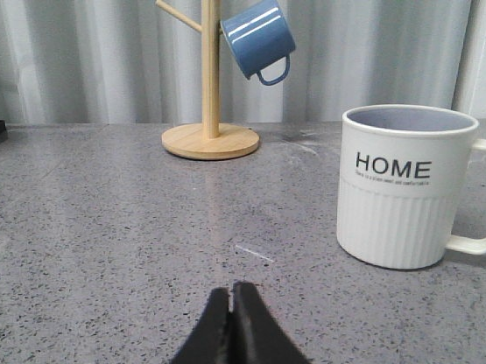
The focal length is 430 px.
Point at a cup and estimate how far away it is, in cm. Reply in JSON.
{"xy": [404, 185], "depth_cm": 26.9}
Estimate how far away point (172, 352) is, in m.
0.229
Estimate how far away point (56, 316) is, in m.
0.257
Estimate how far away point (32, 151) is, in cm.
55.6
